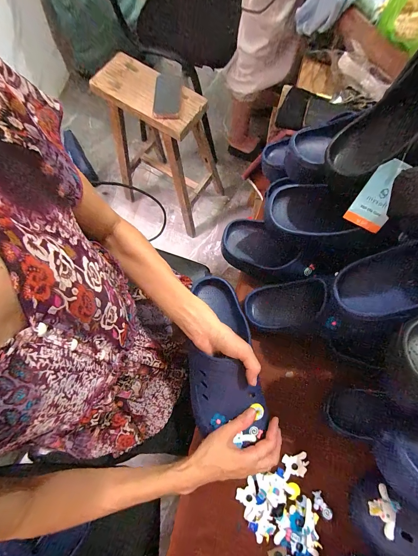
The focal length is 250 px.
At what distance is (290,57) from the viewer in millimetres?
956

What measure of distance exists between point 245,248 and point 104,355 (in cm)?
32.1

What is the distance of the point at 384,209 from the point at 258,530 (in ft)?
1.694

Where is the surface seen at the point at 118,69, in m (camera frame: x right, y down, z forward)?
(-0.298, -0.681, 0.974)

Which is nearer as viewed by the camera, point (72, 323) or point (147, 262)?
point (72, 323)

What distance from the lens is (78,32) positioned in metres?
1.636

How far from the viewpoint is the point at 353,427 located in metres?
0.369

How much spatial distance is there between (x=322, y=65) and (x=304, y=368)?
0.770 m

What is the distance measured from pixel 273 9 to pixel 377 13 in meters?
0.368

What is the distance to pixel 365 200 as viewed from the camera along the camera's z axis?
32.9 centimetres

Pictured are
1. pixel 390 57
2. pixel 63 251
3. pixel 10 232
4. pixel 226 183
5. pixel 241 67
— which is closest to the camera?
pixel 10 232

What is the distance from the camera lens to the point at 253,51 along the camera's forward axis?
1.025 meters

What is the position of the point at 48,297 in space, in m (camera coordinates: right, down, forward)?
(-0.144, 0.022, 0.235)

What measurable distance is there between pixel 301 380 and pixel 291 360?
0.131 feet

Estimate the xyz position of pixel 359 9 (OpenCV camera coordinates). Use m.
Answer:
(0.339, -0.584, 0.630)

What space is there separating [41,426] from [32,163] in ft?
0.832

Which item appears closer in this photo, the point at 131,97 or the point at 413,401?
the point at 413,401

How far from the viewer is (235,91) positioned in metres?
1.199

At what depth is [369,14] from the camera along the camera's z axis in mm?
627

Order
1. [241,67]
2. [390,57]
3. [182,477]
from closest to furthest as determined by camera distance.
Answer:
[182,477], [390,57], [241,67]

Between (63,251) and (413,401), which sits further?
(413,401)

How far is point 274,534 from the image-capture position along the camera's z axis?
0.345 m

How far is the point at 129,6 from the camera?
160.8 centimetres
